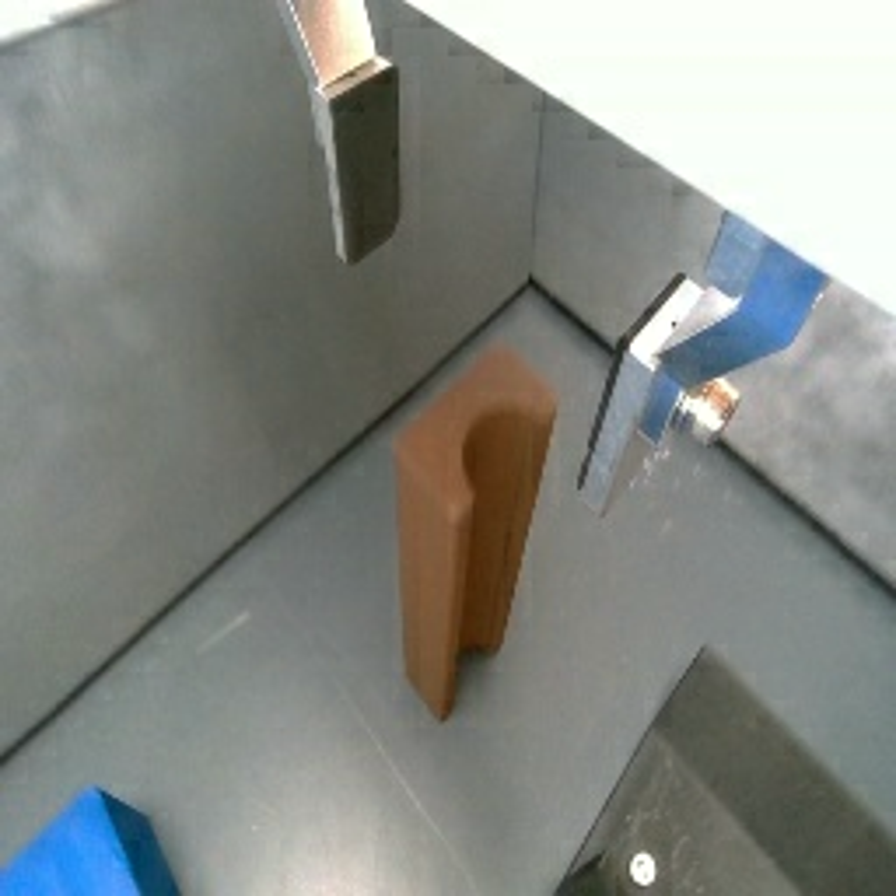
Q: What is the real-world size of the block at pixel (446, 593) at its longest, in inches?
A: 5.9
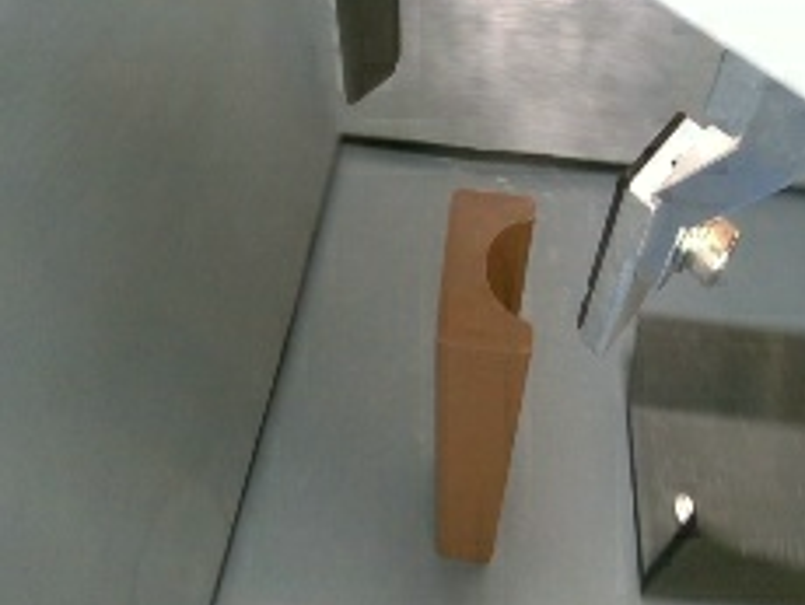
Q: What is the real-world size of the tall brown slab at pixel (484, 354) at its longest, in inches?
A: 5.9
